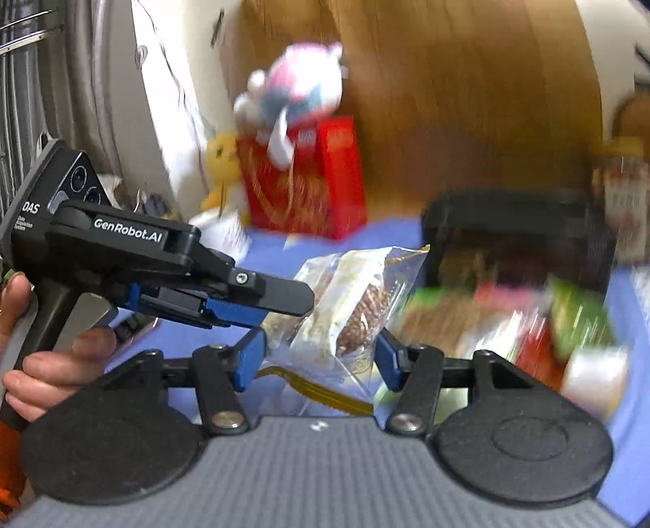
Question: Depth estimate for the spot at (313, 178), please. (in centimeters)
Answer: 47.9 cm

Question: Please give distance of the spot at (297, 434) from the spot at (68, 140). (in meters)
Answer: 1.854 m

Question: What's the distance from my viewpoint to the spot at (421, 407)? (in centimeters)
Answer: 6.1 cm

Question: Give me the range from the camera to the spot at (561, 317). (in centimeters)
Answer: 19.1 cm

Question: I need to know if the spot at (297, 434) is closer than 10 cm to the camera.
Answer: yes

